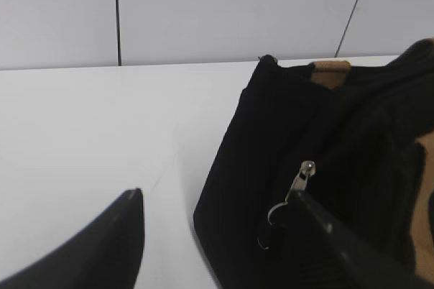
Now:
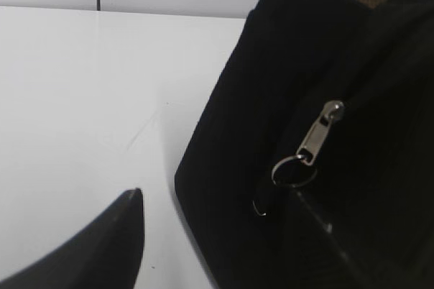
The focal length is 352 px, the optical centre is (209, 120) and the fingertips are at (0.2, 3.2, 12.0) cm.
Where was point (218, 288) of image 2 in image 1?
out of view
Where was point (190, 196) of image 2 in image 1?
[207, 234]
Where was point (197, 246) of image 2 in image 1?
[215, 277]
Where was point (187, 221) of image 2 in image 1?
[206, 255]
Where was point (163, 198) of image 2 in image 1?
[185, 234]
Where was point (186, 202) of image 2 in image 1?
[204, 238]
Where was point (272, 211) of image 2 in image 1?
[272, 246]
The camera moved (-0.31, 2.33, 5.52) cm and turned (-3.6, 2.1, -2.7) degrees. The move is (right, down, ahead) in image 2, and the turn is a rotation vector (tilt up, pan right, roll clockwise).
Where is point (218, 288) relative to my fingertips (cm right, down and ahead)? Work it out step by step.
In image 1: out of view, so can't triangulate
Depth: about 23.3 cm
Right of the camera = (x - centre x) * depth / focal length = (218 - 209) * 23.3 / 352 = 0.6 cm
Down from the camera = (y - centre y) * depth / focal length = (288 - 120) * 23.3 / 352 = 11.1 cm
From the fingertips = (right, down, depth) - fingertips = (0.6, 11.1, 23.3) - (0.2, 3.2, 12.0) = (0.4, 7.9, 11.3) cm
Between the fingers? no
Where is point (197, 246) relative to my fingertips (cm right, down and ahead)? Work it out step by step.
In image 1: (215, 277)
Lens distortion: small
Without the rotation = (215, 277) rotated by (3.6, -2.1, 2.7) degrees = (195, 251)
Disparity in y = 251 - 246 = 5 px, too small to triangulate
Depth: about 25.2 cm
Right of the camera = (x - centre x) * depth / focal length = (197 - 209) * 25.2 / 352 = -0.9 cm
Down from the camera = (y - centre y) * depth / focal length = (246 - 120) * 25.2 / 352 = 9.0 cm
From the fingertips = (right, down, depth) - fingertips = (-0.9, 9.0, 25.2) - (0.2, 3.2, 12.0) = (-1.1, 5.8, 13.2) cm
Between the fingers? no
